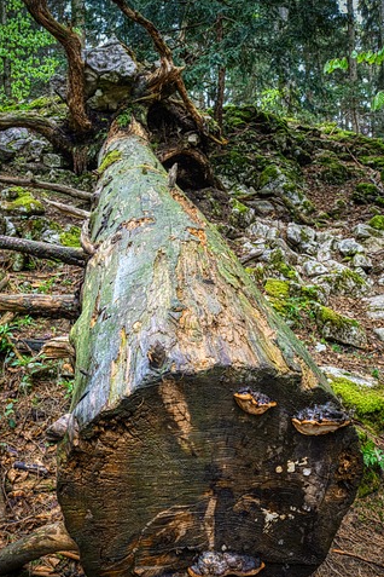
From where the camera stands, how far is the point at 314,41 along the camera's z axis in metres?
9.08

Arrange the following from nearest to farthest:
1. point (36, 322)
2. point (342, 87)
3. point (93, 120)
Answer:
point (36, 322), point (93, 120), point (342, 87)

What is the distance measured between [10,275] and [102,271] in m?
2.92

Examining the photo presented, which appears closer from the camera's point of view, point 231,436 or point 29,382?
point 231,436

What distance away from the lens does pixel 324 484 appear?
1.42 m

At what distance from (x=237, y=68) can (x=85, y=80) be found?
498 centimetres

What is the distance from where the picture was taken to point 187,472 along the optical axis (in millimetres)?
1342

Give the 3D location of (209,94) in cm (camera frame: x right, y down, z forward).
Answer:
(40, -453, 947)

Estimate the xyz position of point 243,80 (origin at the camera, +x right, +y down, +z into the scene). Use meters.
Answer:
(1.06, -4.31, 8.40)

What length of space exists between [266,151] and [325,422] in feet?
29.4

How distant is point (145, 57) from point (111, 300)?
7.92 meters

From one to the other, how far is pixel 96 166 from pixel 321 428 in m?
7.06

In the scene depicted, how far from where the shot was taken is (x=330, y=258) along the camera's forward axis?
22.0 ft

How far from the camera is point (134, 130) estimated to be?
6.34 metres

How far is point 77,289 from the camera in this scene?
9.07ft

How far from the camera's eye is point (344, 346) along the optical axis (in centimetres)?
474

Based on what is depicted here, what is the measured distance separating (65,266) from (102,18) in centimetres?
638

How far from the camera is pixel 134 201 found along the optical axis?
3100mm

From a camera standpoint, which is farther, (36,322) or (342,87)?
(342,87)

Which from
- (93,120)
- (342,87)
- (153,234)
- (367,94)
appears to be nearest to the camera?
(153,234)

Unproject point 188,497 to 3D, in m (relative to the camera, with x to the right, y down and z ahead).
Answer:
(-0.01, 0.70, 1.37)

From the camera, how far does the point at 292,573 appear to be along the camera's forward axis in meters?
1.54

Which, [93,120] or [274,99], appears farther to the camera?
[274,99]
